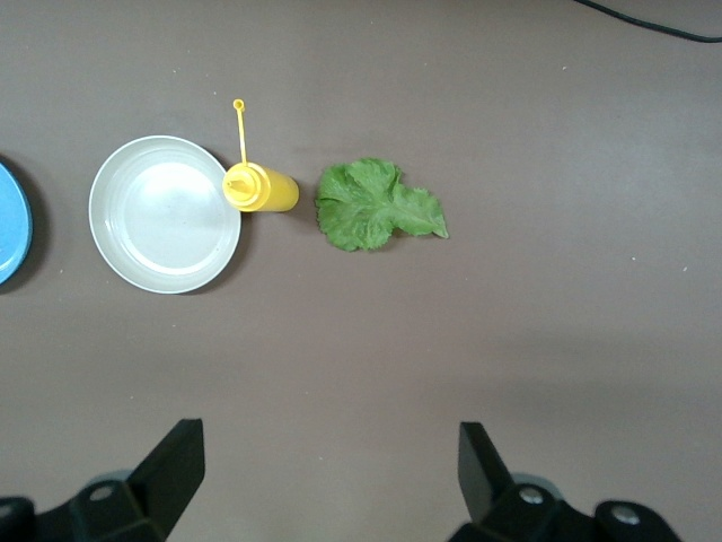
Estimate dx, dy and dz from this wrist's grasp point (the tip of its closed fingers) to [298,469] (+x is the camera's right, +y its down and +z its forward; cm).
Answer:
(-8.1, 21.4, 44.4)

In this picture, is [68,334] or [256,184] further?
[68,334]

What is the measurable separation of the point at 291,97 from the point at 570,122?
34.6 centimetres

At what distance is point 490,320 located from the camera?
22.30 inches

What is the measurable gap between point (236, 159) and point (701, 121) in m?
0.57

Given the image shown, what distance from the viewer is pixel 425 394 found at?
583mm

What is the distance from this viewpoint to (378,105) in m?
0.54

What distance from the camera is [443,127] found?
542 millimetres

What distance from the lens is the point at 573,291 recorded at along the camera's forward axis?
0.56m

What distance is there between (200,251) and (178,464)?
0.48 m

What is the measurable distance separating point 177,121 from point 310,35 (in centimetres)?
20.1

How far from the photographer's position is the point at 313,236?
56.8cm

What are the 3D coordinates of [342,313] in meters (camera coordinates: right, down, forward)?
(-0.028, 0.053, 0.577)

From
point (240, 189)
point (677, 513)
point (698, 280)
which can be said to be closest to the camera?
point (240, 189)

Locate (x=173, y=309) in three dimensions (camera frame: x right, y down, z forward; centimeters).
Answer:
(-25.9, 5.0, 59.0)

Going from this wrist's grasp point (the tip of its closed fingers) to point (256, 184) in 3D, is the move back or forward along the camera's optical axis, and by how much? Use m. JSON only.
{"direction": "forward", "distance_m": 0.250}

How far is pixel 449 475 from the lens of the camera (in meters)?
0.59

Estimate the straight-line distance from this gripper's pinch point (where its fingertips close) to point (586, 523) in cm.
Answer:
8.9

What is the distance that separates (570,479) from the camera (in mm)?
586

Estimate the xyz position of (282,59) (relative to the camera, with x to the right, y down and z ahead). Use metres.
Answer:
(-0.102, -0.267, 0.543)

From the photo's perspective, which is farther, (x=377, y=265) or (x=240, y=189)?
(x=377, y=265)

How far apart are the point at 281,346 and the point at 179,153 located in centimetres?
28.1

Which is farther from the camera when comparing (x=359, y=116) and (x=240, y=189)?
(x=359, y=116)

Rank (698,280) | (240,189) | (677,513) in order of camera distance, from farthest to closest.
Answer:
(677,513) → (698,280) → (240,189)

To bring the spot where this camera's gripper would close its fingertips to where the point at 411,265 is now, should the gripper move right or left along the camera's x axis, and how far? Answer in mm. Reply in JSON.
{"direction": "right", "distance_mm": 72}

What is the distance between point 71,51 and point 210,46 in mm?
183

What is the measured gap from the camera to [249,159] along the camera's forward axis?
559mm
